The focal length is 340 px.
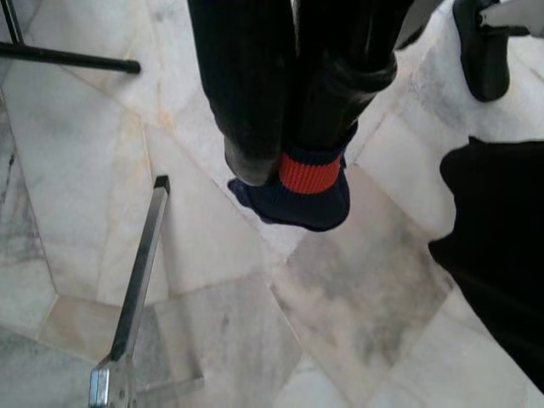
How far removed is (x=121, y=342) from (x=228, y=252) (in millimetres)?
276

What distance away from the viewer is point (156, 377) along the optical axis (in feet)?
2.271

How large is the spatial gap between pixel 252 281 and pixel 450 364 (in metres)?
0.431

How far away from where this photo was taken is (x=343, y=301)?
2.174ft

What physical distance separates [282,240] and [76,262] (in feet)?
1.334

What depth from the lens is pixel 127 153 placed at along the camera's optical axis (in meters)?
0.634

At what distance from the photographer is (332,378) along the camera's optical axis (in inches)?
26.99

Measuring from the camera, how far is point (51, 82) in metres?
0.621

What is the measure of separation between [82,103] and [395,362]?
78.2 cm

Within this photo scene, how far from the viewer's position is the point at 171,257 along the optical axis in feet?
2.156

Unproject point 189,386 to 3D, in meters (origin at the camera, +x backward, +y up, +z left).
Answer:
(-0.683, -0.357, 0.167)

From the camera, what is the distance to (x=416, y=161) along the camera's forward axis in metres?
0.621

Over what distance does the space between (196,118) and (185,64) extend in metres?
0.098

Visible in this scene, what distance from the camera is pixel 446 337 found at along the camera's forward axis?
2.189ft

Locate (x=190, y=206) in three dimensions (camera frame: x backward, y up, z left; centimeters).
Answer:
(-64.3, 0.6, 15.3)

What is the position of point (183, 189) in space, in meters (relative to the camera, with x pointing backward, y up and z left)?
(-0.640, 0.038, 0.166)

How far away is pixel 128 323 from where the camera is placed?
0.420 meters

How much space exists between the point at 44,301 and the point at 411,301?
72.6 cm
